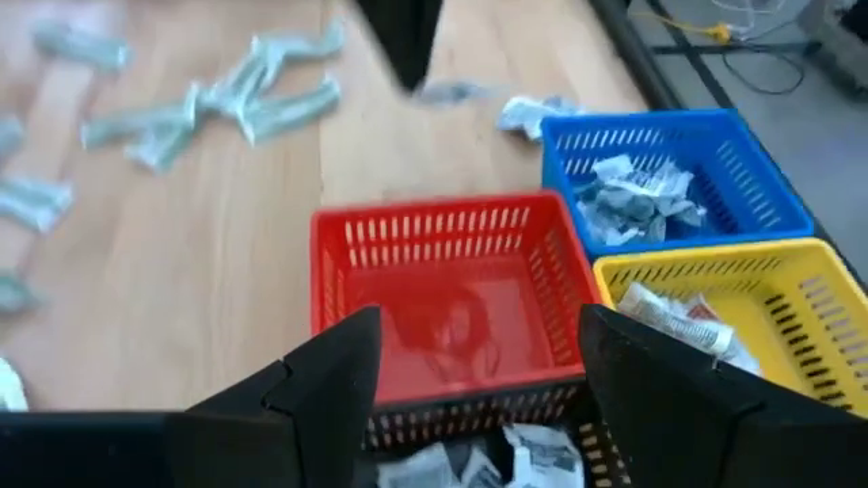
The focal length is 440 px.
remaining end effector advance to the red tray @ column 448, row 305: 16.0 cm
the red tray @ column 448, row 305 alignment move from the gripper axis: 0.3 cm left / 8.1 cm down
